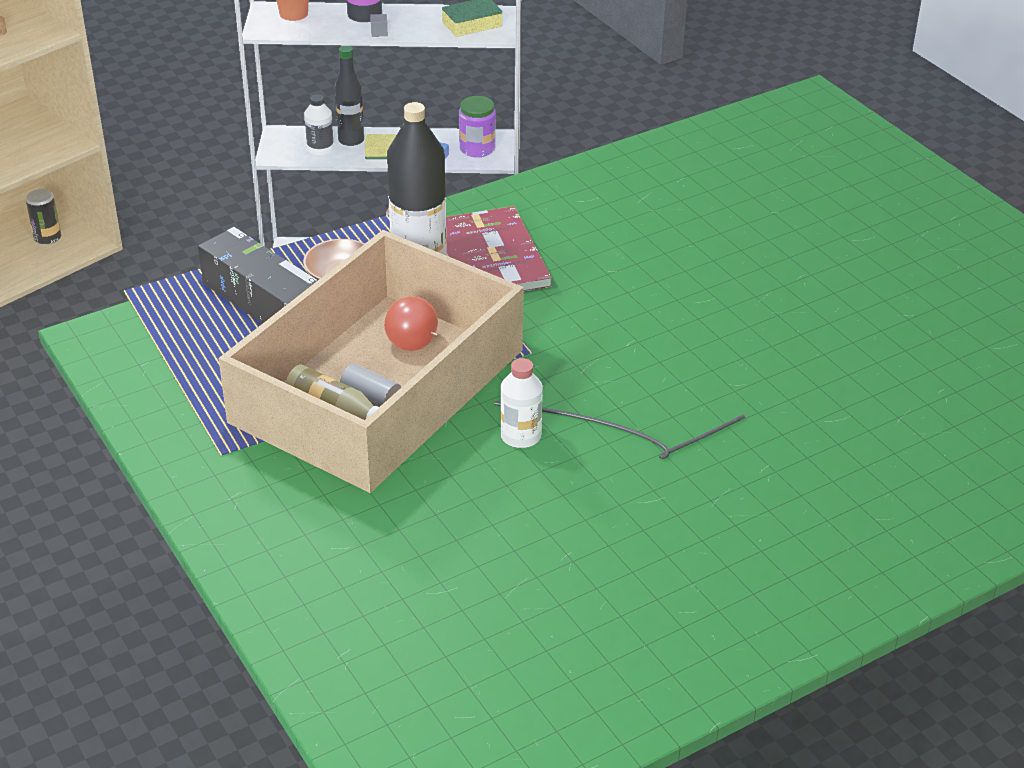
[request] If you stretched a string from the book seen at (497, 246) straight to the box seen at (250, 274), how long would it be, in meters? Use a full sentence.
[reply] The segment joining the book seen at (497, 246) and the box seen at (250, 274) has a length of 0.41m.
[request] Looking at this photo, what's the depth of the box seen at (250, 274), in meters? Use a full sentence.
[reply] The box seen at (250, 274) has a depth from the camera of 2.60m.
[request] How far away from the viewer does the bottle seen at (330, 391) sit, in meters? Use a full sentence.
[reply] The camera is separated from the bottle seen at (330, 391) by 2.43m.
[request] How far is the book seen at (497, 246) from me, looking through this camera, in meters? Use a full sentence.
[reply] The estimated depth of the book seen at (497, 246) from the camera is 2.76m.
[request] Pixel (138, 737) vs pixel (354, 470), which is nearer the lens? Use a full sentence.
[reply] Checking pixel (138, 737) against pixel (354, 470), the one with less depth is pixel (354, 470).
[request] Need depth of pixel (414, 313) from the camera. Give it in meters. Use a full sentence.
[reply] Pixel (414, 313) sits 2.52m from the camera.
